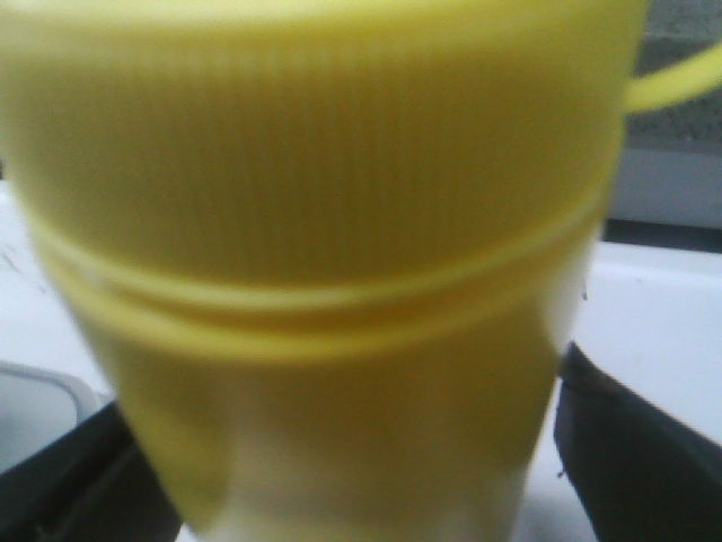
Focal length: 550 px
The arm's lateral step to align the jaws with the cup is fifteen millimetres left.
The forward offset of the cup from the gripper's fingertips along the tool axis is forty-seven millimetres.
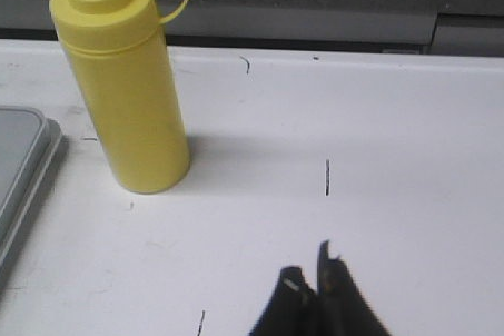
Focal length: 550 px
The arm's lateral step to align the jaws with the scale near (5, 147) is two hundred thirty millimetres left.
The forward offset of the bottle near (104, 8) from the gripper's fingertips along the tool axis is two hundred twenty-seven millimetres.
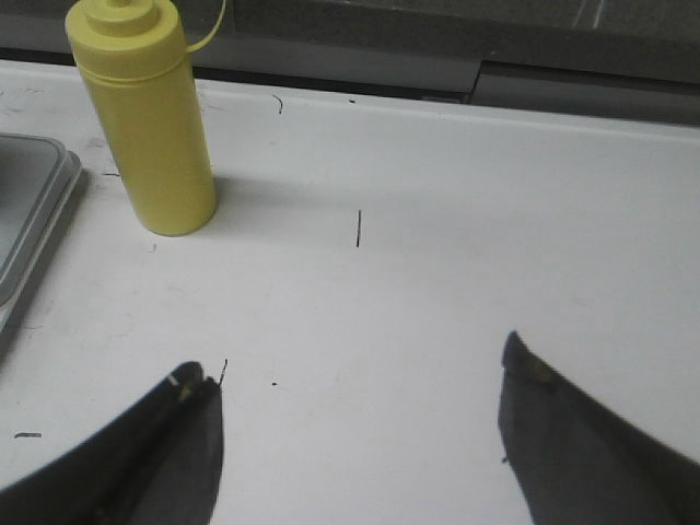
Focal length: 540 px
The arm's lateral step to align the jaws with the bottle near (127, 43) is one hundred nineteen millimetres left.
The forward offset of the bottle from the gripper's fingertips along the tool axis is two hundred five millimetres.
